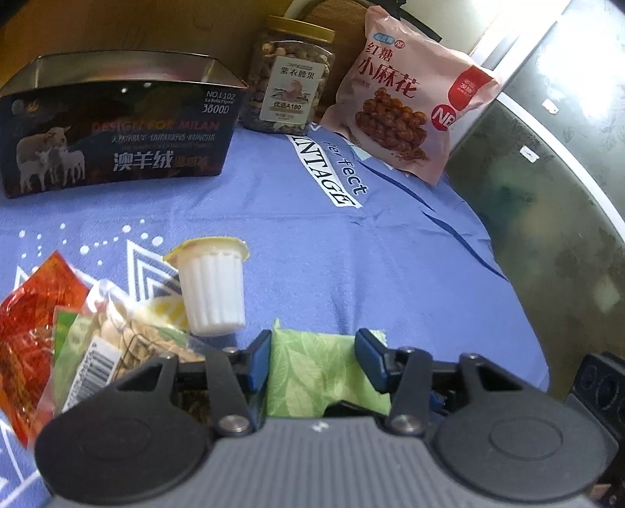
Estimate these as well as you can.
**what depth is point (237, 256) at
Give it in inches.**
Approximately 5.9 in.

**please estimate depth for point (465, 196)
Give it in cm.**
Approximately 56.2 cm.

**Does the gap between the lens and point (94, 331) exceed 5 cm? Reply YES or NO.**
YES.

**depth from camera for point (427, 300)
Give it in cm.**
Approximately 26.3 cm.

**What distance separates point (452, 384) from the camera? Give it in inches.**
Approximately 3.5 in.

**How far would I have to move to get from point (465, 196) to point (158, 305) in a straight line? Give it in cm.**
Approximately 60.9 cm.

